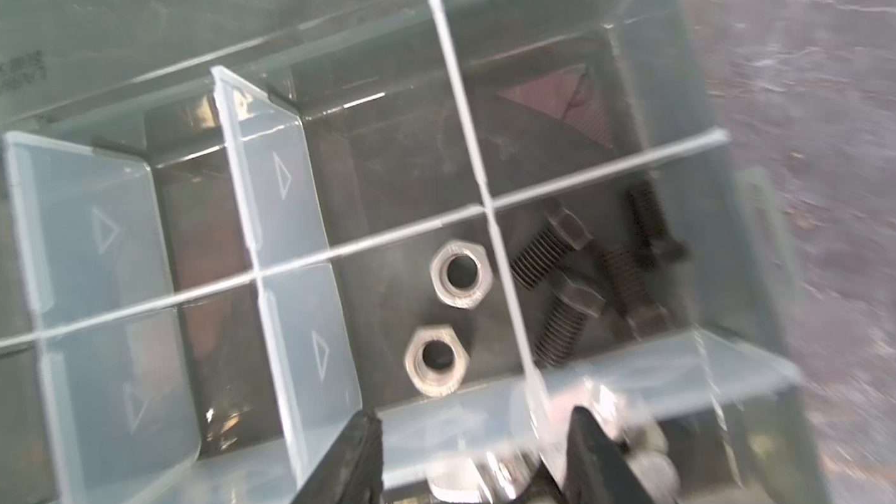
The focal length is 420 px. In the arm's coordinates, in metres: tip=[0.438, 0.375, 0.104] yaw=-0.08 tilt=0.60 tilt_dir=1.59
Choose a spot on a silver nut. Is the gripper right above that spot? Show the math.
Silver nut: at (440, 383)
Where the gripper would land: (482, 356)
Error right in the image: about -0.017 m
Error up in the image: about -0.008 m
Image right, in the arm's axes = (cos(yaw), sin(yaw)) = (cos(-0.08), sin(-0.08)) = (0.997, -0.080)
Image up, in the arm's axes = (-sin(yaw), cos(yaw)) = (0.080, 0.997)
Move = error right * image right + error up * image up = -0.017 * (0.997, -0.080) + (-0.008) * (0.080, 0.997) = (-0.018, -0.007) m
Target = tip + move = (0.438, 0.375) + (-0.018, -0.007) = (0.420, 0.368) m
Length of the move = sqrt((-0.018)^2 + (-0.007)^2) = 0.019 m
Lined up (within 0.02 m)? 0.019 < 0.02, so yes
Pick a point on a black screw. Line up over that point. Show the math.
Black screw: at (578, 305)
Where the gripper would land: (482, 356)
Error right in the image: about 0.035 m
Error up in the image: about 0.022 m
Image right, in the arm's axes = (cos(yaw), sin(yaw)) = (cos(-0.08), sin(-0.08)) = (0.997, -0.080)
Image up, in the arm's axes = (-sin(yaw), cos(yaw)) = (0.080, 0.997)
Move = error right * image right + error up * image up = 0.035 * (0.997, -0.080) + 0.022 * (0.080, 0.997) = (0.037, 0.019) m
Target = tip + move = (0.438, 0.375) + (0.037, 0.019) = (0.475, 0.394) m
Length of the move = sqrt(0.037^2 + 0.019^2) = 0.042 m
Lined up already (within 0.02 m)? 0.042 >= 0.02, so no
